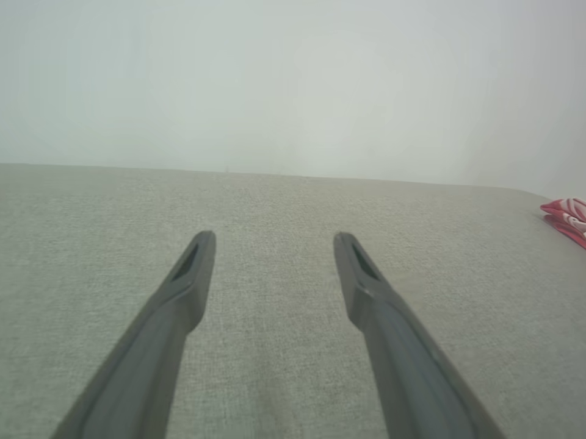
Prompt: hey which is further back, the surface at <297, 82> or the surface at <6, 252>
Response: The surface at <297, 82>.

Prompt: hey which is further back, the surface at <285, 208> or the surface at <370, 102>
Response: The surface at <370, 102>.

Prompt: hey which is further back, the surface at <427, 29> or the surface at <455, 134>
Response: The surface at <455, 134>.

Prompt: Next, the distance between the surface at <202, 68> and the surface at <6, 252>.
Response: 0.382 m.

